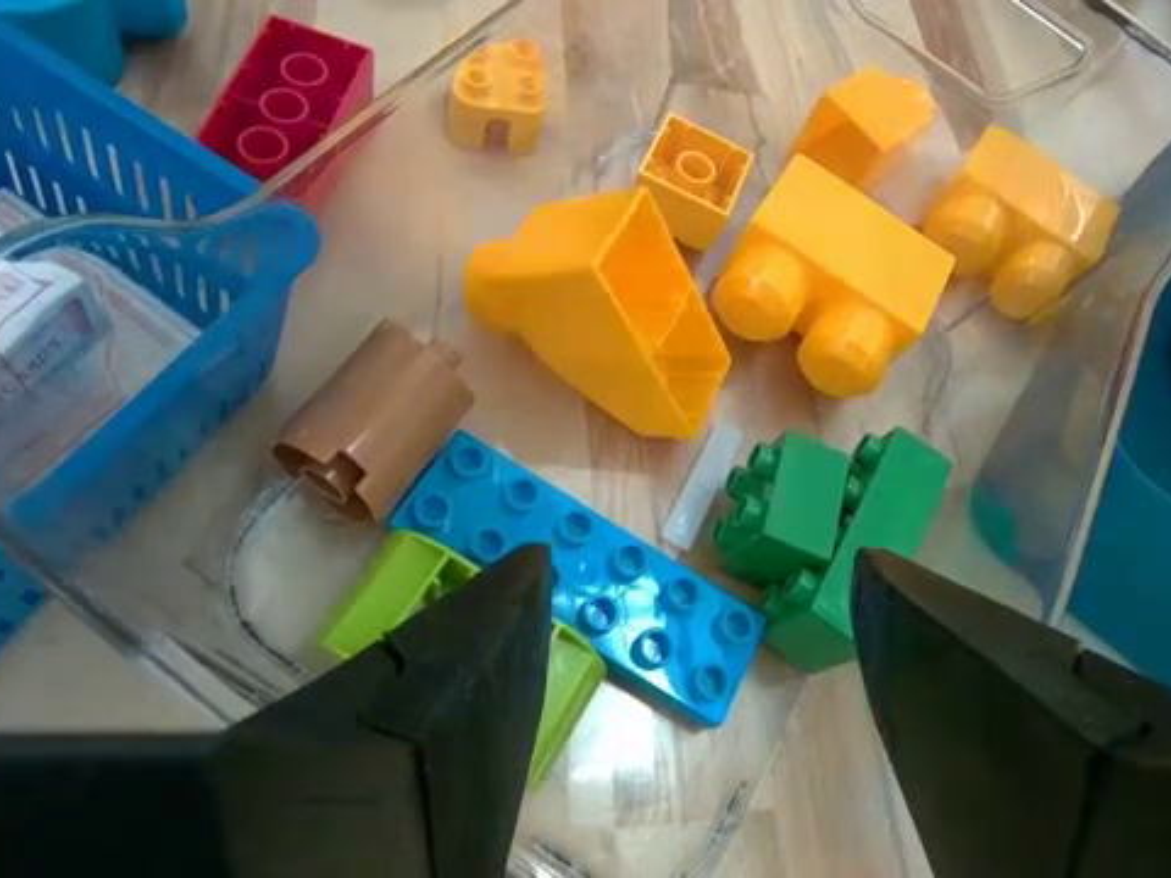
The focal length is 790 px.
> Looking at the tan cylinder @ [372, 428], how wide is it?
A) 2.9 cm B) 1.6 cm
A) 2.9 cm
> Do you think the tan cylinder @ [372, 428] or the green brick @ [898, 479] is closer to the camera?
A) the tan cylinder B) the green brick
A) the tan cylinder
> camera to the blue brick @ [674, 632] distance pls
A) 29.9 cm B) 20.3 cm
B) 20.3 cm
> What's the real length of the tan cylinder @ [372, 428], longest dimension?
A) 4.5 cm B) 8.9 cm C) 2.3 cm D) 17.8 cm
A) 4.5 cm
